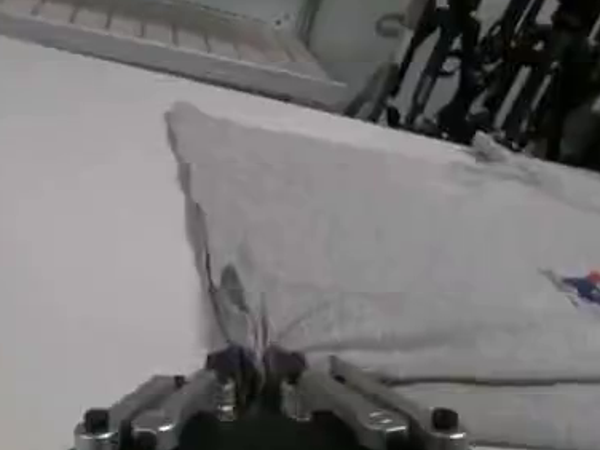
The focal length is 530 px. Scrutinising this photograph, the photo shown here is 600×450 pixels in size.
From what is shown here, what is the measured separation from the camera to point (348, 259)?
0.33 metres

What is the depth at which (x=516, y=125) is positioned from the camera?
127.6 centimetres

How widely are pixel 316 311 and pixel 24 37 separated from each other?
0.72m

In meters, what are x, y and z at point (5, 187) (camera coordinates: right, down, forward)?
(-0.169, -0.022, 0.281)

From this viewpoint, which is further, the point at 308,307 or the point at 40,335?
the point at 308,307

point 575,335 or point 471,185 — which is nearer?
point 575,335

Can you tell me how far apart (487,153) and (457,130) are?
0.50 m

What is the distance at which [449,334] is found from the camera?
290mm

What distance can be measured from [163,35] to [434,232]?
2.269 feet

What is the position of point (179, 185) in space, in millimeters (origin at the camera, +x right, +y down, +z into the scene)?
(-82, -26, 350)

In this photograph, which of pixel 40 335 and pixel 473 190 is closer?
pixel 40 335

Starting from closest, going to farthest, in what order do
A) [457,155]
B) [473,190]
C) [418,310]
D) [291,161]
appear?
[418,310] → [291,161] → [473,190] → [457,155]

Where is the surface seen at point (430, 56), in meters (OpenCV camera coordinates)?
(0.260, -0.343, 1.130)

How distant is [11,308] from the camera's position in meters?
0.21

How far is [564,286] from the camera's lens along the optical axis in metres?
0.39

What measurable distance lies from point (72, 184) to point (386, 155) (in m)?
0.31

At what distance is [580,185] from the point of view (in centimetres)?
61.1

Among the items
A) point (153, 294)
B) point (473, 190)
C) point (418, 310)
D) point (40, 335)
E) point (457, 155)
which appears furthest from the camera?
point (457, 155)

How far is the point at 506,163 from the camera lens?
0.61 m

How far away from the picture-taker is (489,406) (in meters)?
0.26

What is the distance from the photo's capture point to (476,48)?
1.03 metres

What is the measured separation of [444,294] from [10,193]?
0.851 ft

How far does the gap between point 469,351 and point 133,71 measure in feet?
1.32
